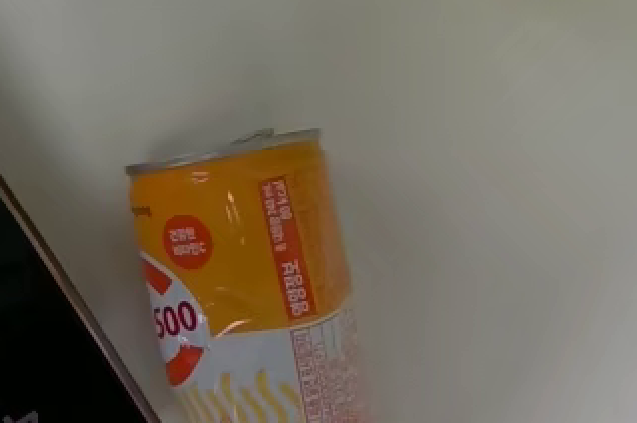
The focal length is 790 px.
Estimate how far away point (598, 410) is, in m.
0.28
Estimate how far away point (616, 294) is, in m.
0.28
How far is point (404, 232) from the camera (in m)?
0.25
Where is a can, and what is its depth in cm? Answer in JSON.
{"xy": [246, 274], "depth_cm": 18.6}
